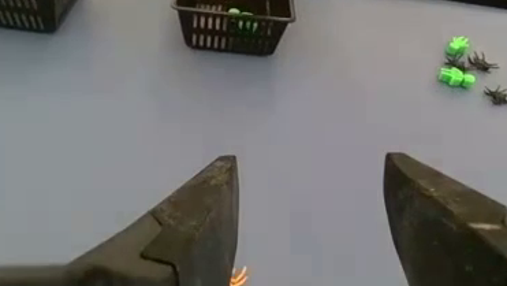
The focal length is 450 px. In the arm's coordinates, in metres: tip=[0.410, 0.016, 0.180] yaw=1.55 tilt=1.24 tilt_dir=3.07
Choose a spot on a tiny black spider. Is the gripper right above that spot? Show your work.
Tiny black spider: pixel (496, 93)
Where the gripper would land: below the picture
Gap right in the picture: about 0.248 m
Gap up in the picture: about 0.283 m
Picture right, in the arm's axes = (cos(yaw), sin(yaw)) = (cos(1.55), sin(1.55)) = (0.021, 1.000)
Picture up, in the arm's axes = (-sin(yaw), cos(yaw)) = (-1.000, 0.021)
Move = gap right * picture right + gap up * picture up = 0.248 * (0.021, 1.000) + 0.283 * (-1.000, 0.021) = (-0.278, 0.254) m
Target = tip + move = (0.410, 0.016) + (-0.278, 0.254) = (0.132, 0.270) m
Length of the move = sqrt((-0.278)^2 + 0.254^2) = 0.377 m
Lined up (within 0.02 m)? 0.377 >= 0.02, so no
